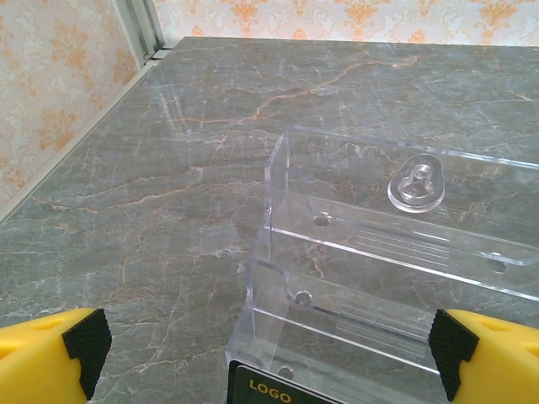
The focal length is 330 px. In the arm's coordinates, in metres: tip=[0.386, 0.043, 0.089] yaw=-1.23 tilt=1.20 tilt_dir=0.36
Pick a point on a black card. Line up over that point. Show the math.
Black card: at (251, 386)
Spot straight below the gripper: (274, 358)
Offset right in the picture ~ -0.008 m
Offset up in the picture ~ -0.007 m
Picture right, in the arm's axes = (cos(yaw), sin(yaw)) = (cos(-1.23), sin(-1.23)) = (0.334, -0.942)
Picture up, in the arm's axes = (-sin(yaw), cos(yaw)) = (0.942, 0.334)
Move = offset right * picture right + offset up * picture up = -0.008 * (0.334, -0.942) + (-0.007) * (0.942, 0.334) = (-0.009, 0.005) m
Goal = tip + move = (0.386, 0.043) + (-0.009, 0.005) = (0.377, 0.048) m
Length of the move = sqrt((-0.009)**2 + 0.005**2) = 0.010 m
Lined up already (within 0.02 m)? 0.010 < 0.02, so yes
